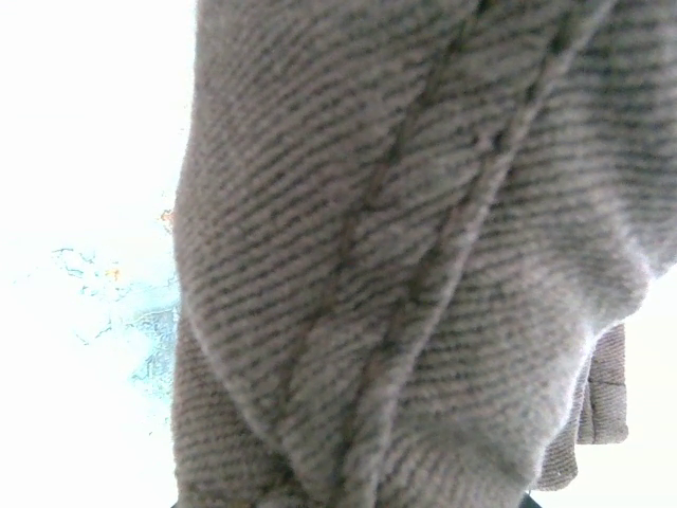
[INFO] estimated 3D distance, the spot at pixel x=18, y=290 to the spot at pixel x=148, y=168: 3.7 centimetres
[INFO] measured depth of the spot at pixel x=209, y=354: 6.0 centimetres
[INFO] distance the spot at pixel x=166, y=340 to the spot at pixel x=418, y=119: 8.5 centimetres
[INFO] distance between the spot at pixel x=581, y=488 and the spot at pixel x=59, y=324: 27.6 centimetres
